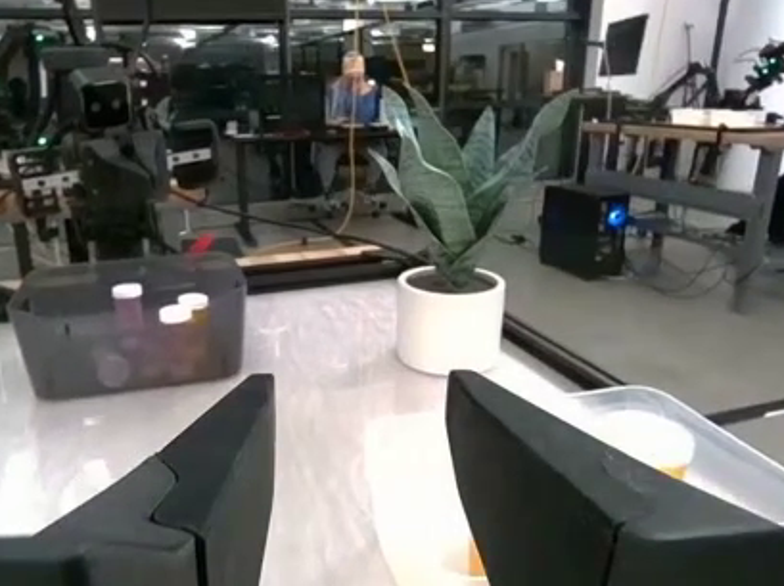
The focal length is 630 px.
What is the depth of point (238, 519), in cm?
7.4
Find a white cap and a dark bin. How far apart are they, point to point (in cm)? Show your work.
White cap: pixel (175, 315), depth ≈ 51.3 cm
Dark bin: pixel (98, 347), depth ≈ 49.9 cm
Difference in the image plane ≈ 6.4 cm
Depth difference = 51.3 - 49.9 = 1.4 cm
Straight-line distance = sqrt(difference in the image plane^2 + depth difference^2) = sqrt(6.4^2 + 1.4^2) = 6.6 cm
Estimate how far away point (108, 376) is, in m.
0.511
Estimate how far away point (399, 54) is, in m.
3.718
